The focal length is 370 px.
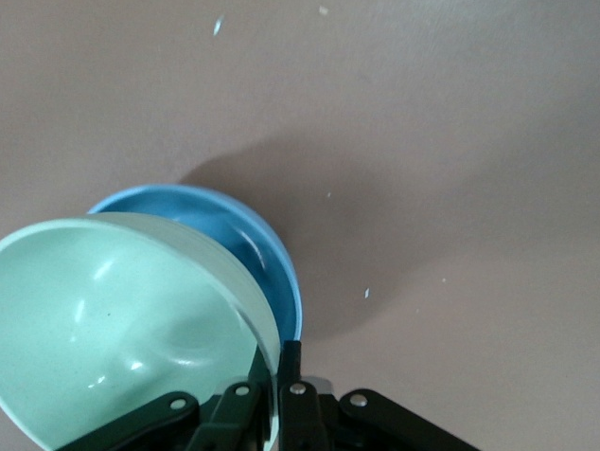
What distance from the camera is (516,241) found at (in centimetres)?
20.6

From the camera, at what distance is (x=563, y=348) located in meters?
0.218

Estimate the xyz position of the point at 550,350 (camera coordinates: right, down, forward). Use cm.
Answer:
(15.4, 7.7, 22.1)

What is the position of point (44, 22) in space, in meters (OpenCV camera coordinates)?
(-0.145, -0.115, 0.208)

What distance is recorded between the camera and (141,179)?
228 millimetres

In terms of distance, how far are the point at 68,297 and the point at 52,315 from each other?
0.011 metres

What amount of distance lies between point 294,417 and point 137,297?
12.8 centimetres

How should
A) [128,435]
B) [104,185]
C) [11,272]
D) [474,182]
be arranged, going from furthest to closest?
[104,185] > [474,182] > [11,272] > [128,435]

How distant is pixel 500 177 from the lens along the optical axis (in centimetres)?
19.8

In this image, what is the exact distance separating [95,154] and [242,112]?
0.099 m

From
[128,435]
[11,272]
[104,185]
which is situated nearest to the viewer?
[128,435]

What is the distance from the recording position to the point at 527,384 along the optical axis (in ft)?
0.757

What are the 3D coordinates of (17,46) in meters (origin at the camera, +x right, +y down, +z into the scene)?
(-0.165, -0.105, 0.215)

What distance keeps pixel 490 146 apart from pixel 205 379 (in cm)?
19.7

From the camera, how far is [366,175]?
0.690ft

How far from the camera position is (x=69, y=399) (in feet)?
0.577

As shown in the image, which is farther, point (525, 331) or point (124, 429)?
point (525, 331)

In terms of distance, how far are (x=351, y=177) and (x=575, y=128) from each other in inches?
4.61

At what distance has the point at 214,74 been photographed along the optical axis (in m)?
0.204

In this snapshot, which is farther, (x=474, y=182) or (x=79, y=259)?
(x=474, y=182)

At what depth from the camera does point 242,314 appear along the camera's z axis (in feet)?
0.432

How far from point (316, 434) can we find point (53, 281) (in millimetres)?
145

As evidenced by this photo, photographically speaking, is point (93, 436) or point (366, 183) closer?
point (93, 436)
